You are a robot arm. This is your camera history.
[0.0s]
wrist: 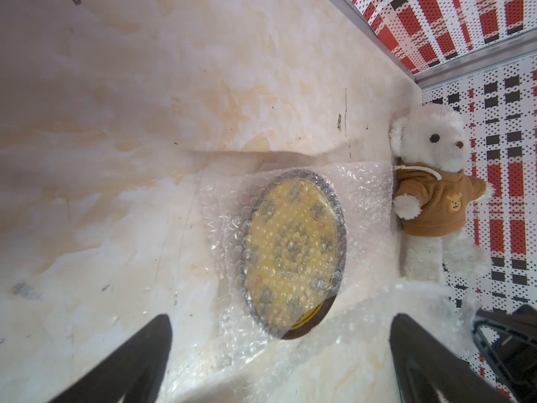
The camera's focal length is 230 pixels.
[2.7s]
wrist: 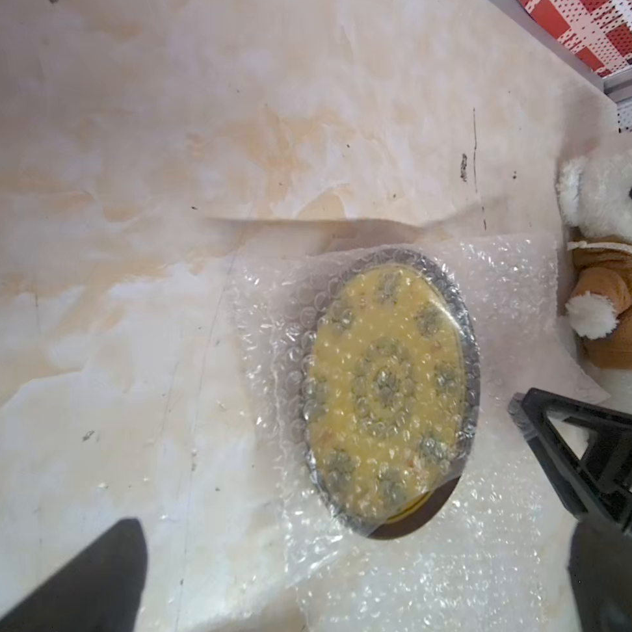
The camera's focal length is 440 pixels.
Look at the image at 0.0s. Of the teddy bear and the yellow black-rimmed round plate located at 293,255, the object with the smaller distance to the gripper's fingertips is the yellow black-rimmed round plate.
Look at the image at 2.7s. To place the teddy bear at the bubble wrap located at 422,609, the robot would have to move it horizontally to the left in the image.
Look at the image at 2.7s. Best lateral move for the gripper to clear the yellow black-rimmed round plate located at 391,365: left.
